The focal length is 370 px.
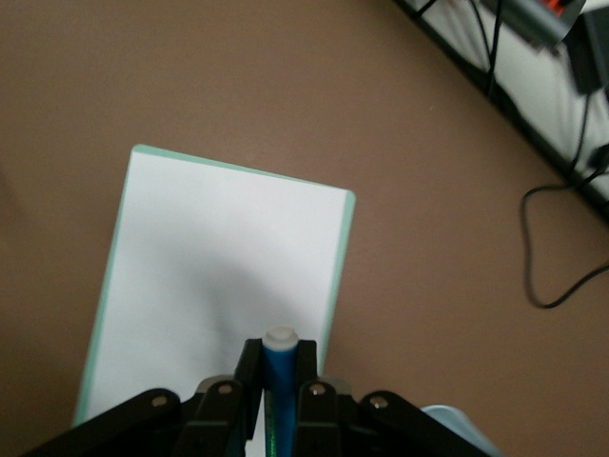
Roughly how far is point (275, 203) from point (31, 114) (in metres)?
0.240

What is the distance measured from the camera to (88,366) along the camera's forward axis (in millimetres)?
344

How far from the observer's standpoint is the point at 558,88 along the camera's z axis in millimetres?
405

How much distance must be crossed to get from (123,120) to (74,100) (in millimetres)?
47

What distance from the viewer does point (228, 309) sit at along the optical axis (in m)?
0.359

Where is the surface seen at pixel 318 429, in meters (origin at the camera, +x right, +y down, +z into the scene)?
(0.003, 0.051, 0.093)

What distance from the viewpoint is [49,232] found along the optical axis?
0.341 meters

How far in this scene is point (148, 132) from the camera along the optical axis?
352 mm

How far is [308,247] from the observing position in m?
0.369

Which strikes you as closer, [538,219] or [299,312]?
[299,312]

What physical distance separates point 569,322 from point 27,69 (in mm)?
610

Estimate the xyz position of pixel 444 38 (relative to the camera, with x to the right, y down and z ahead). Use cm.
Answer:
(14.7, -20.4, 38.9)

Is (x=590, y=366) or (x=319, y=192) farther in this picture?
(x=590, y=366)

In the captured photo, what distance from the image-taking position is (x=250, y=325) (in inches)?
14.24

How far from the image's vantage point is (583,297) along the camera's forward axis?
0.408m

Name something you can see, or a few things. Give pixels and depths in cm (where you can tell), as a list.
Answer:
- white clipboard (229, 268): 35.9 cm
- blue marker (281, 366): 14.8 cm
- pale blue round holder (457, 423)

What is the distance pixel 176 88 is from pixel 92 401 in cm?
30.9
